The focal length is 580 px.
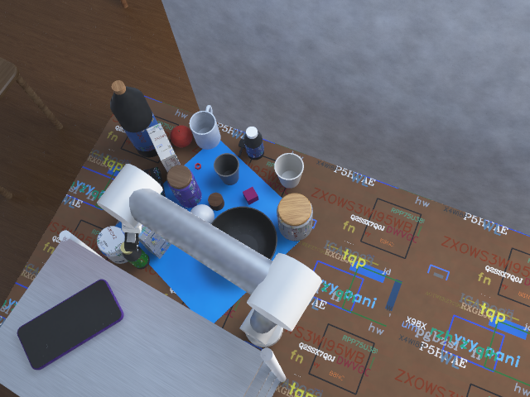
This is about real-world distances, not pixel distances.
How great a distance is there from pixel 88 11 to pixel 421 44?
196.7 cm

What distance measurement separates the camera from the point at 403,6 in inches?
52.92

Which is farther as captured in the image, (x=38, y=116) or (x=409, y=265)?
(x=38, y=116)

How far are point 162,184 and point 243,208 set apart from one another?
254 mm

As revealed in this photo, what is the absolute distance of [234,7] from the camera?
162.8 centimetres

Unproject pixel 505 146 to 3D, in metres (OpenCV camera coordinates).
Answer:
(0.704, -0.151, 1.697)

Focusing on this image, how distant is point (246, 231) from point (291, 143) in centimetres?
84.1

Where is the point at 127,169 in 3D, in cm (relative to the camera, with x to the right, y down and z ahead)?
(-21.6, -4.5, 91.4)

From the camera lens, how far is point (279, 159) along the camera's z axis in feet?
4.994

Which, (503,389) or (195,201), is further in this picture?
(195,201)

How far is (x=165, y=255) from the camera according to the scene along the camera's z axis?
1.533 metres

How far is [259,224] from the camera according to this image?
151.8 centimetres

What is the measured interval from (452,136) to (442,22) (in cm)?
50.1

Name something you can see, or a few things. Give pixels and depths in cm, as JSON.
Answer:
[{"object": "jar", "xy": [295, 217], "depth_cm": 140.4}, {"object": "bottle", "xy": [133, 117], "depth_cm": 142.5}]

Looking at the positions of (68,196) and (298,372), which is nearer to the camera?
(298,372)

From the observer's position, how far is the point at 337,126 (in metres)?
2.012

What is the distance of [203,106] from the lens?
233.2cm

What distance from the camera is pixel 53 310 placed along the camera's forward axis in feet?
2.862
